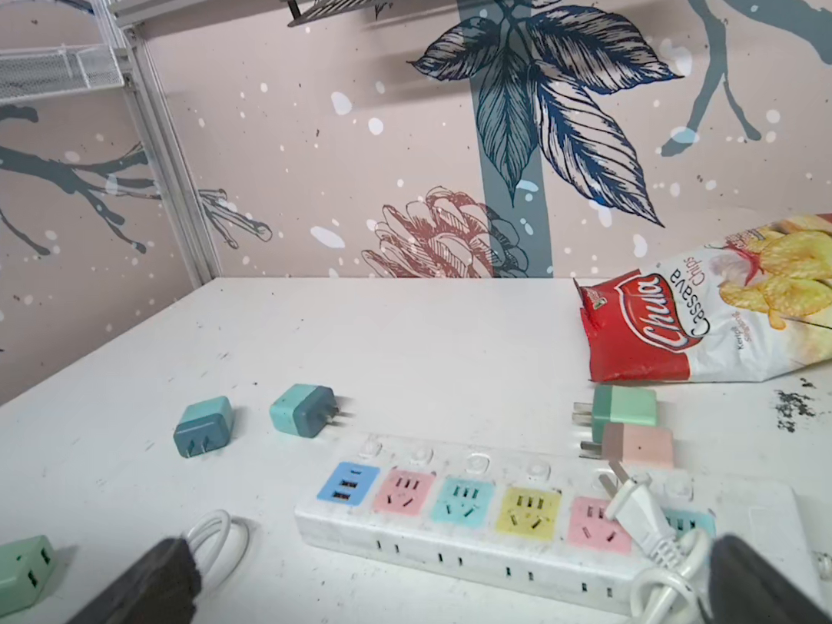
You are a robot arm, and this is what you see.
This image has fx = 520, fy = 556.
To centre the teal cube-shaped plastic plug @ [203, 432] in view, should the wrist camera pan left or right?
left
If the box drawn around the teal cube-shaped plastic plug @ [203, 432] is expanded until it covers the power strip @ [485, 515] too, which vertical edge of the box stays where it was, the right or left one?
left
